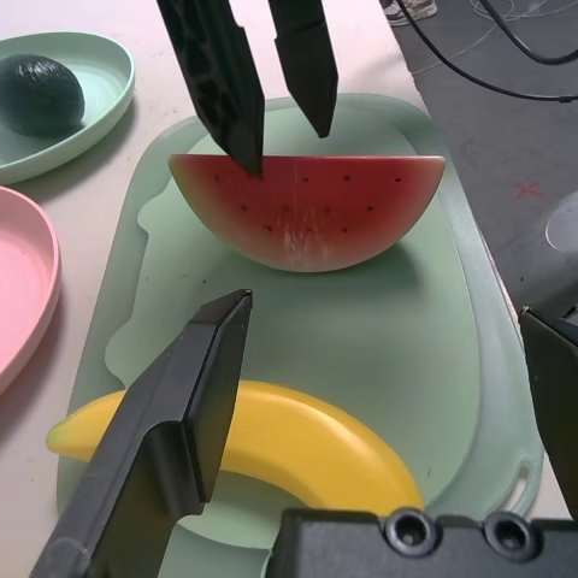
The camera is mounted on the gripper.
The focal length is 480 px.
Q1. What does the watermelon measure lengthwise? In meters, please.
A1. 0.107 m

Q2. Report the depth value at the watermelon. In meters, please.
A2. 0.221 m

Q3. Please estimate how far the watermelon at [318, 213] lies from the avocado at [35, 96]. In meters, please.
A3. 0.244 m

